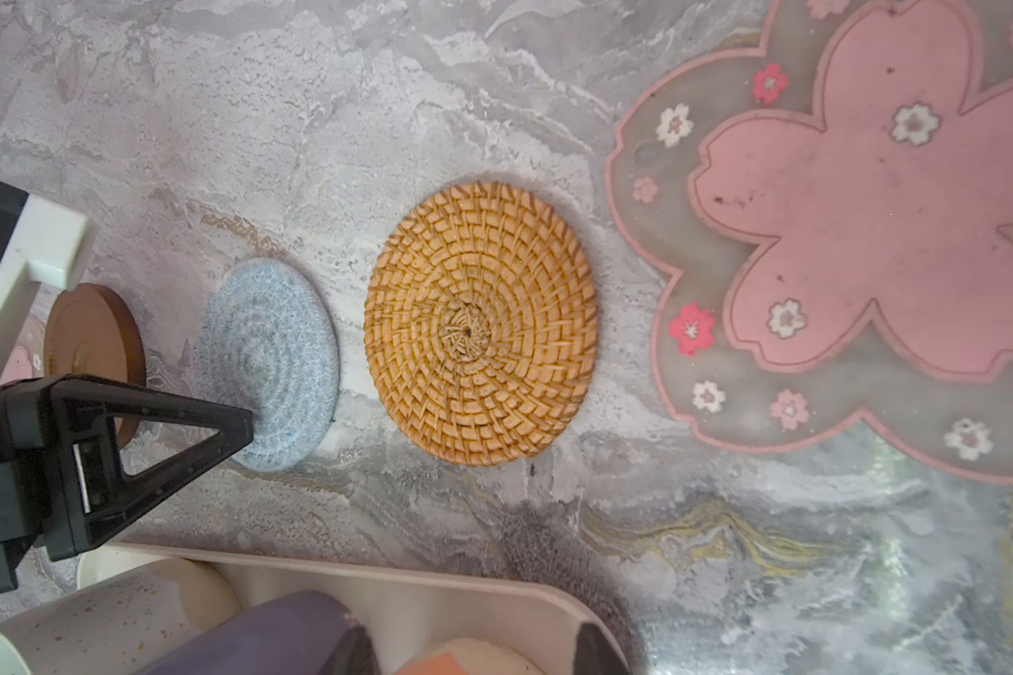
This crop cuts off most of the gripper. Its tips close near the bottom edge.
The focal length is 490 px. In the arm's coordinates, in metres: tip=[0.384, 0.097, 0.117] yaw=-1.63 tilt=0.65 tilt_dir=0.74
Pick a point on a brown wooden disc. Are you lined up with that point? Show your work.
Brown wooden disc: at (93, 347)
Going straight down, the gripper lands at: (596, 508)
Gap right in the picture: about -0.334 m
Gap up in the picture: about 0.059 m
Picture right, in the arm's axes = (cos(yaw), sin(yaw)) = (cos(-1.63), sin(-1.63)) = (-0.059, -0.998)
Picture up, in the arm's axes = (-sin(yaw), cos(yaw)) = (0.998, -0.059)
Move = gap right * picture right + gap up * picture up = -0.334 * (-0.059, -0.998) + 0.059 * (0.998, -0.059) = (0.079, 0.330) m
Target = tip + move = (0.384, 0.097) + (0.079, 0.330) = (0.463, 0.427) m
Length of the move = sqrt(0.079^2 + 0.330^2) = 0.339 m
Lined up (within 0.02 m)? 0.339 >= 0.02, so no
